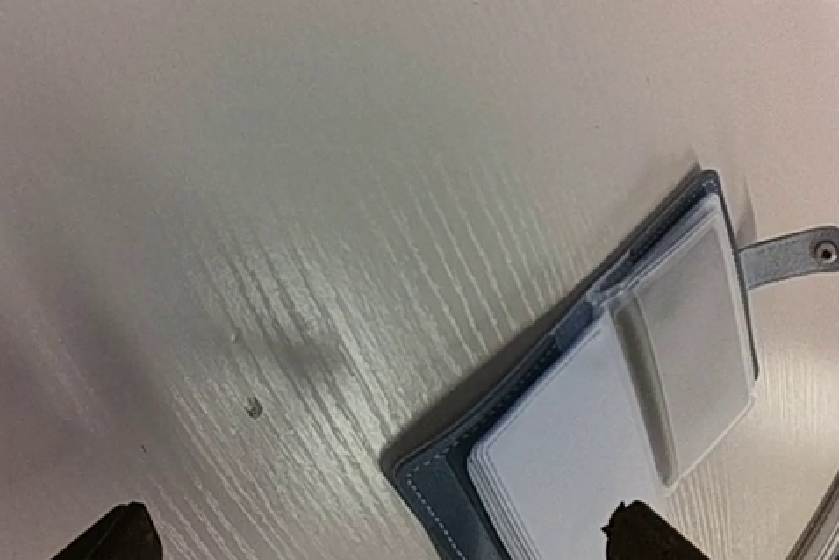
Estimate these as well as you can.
gap fingertips the stitched blue cover at pixel [425, 471] - 5.1 centimeters
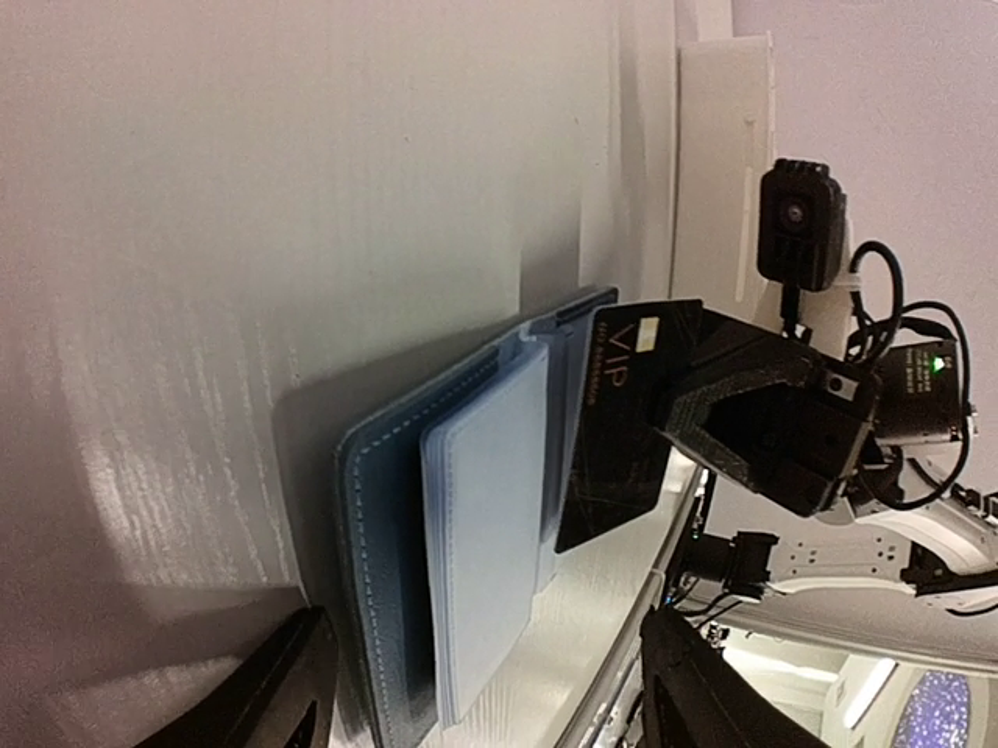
gap fingertips the black credit card at pixel [643, 343] - 10.4 centimeters
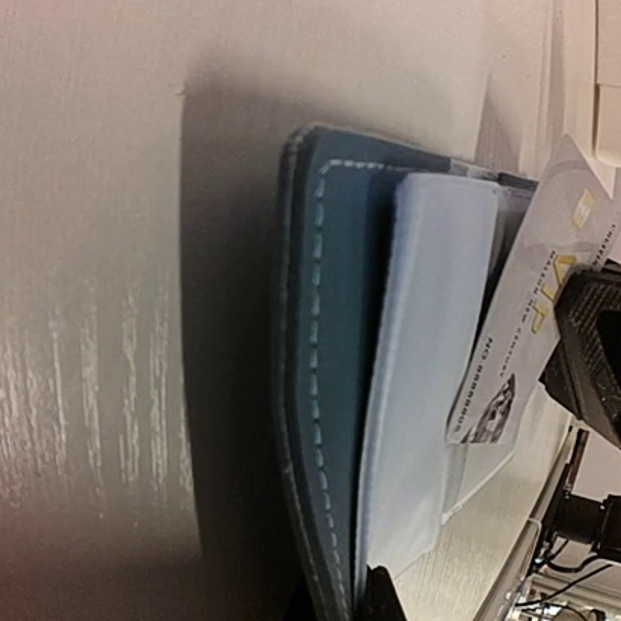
gap fingertips the pale printed credit card at pixel [573, 221] - 11.5 centimeters
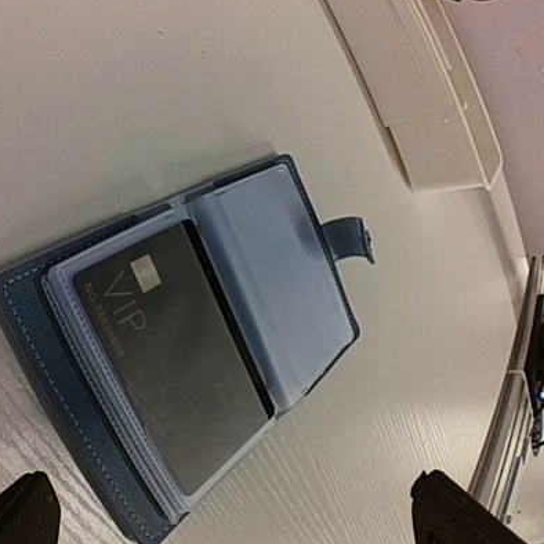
gap fingertips the black credit card at pixel [160, 318] - 7.4 centimeters
